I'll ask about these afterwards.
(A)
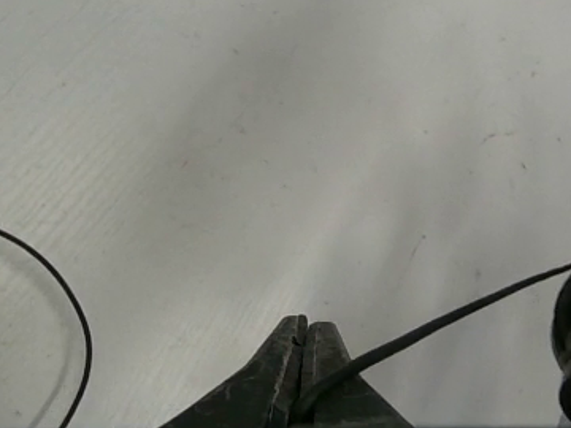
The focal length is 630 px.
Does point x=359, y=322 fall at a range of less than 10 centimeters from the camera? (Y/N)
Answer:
N
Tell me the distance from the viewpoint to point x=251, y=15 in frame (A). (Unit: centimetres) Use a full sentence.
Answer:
The distance from the camera to point x=251, y=15 in frame (A) is 37.7 centimeters.
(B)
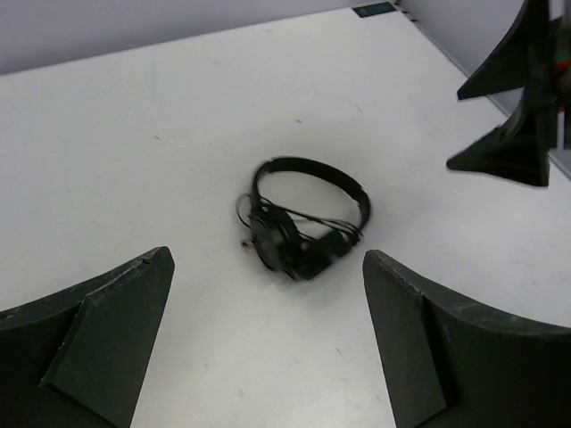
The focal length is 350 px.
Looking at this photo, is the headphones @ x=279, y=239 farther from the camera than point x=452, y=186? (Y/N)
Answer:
N
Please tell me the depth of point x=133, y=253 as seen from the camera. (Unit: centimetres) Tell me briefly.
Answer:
From the lens, point x=133, y=253 is about 38.7 centimeters away.
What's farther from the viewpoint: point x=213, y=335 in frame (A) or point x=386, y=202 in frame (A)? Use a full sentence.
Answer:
Of point x=213, y=335 in frame (A) and point x=386, y=202 in frame (A), the one farther from the camera is point x=386, y=202 in frame (A).
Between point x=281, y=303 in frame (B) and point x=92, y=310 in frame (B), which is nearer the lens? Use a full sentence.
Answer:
From the camera's viewpoint, the closer of point x=92, y=310 in frame (B) and point x=281, y=303 in frame (B) is point x=92, y=310 in frame (B).
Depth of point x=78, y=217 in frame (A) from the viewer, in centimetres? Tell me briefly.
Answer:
The depth of point x=78, y=217 in frame (A) is 30.1 centimeters.
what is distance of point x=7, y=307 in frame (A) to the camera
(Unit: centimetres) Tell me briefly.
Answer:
Point x=7, y=307 in frame (A) sits 27.7 centimeters from the camera.
